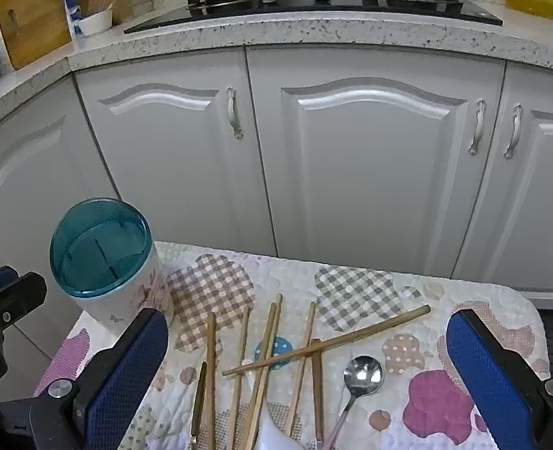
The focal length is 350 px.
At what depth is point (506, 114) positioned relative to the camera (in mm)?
493

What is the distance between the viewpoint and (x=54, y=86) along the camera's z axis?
2.109 ft

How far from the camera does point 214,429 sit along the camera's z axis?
0.306 metres

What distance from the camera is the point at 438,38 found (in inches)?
17.09

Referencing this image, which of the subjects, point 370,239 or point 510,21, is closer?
point 510,21

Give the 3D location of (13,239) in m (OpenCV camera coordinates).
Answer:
(-0.568, 0.035, 0.606)

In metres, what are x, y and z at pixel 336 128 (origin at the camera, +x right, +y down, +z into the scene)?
(0.108, -0.176, 0.620)

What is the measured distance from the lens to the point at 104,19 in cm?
82.5

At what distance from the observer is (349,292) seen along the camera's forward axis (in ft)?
1.352

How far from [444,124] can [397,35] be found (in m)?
0.186

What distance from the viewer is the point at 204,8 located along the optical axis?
695 millimetres

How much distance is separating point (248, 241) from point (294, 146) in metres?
0.326

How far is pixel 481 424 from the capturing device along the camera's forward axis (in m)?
0.263

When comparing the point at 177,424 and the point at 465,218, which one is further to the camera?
the point at 465,218

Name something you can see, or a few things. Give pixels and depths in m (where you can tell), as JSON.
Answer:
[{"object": "teal-lidded utensil holder", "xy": [110, 273]}, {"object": "pink-handled steel spoon", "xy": [345, 405], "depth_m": 0.312}, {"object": "gold fork", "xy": [194, 434], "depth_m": 0.300}, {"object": "quilted counter", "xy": [507, 307], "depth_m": 0.355}]

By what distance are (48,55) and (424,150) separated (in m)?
0.992

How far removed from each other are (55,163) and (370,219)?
0.735 meters

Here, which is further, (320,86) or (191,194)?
(191,194)
